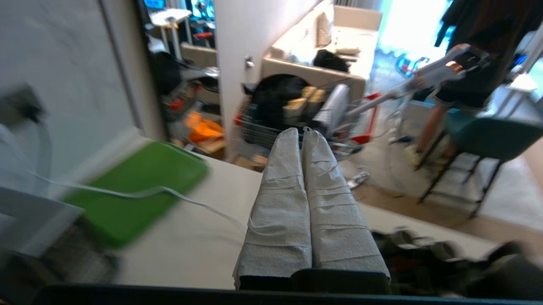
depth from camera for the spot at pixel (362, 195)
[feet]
About 7.1 ft.

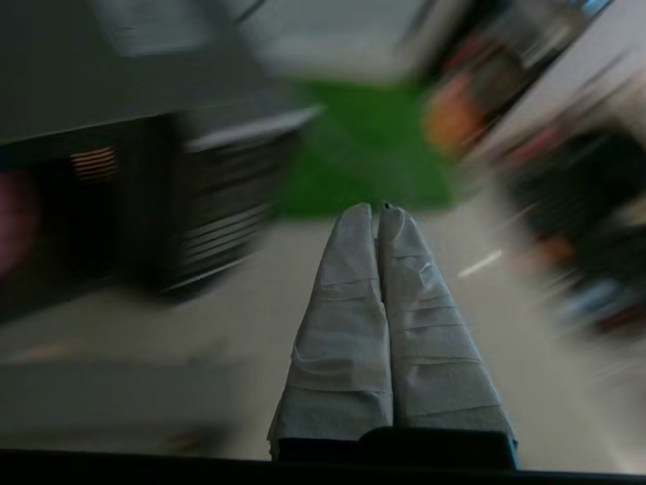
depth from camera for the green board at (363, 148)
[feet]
About 2.4 ft.

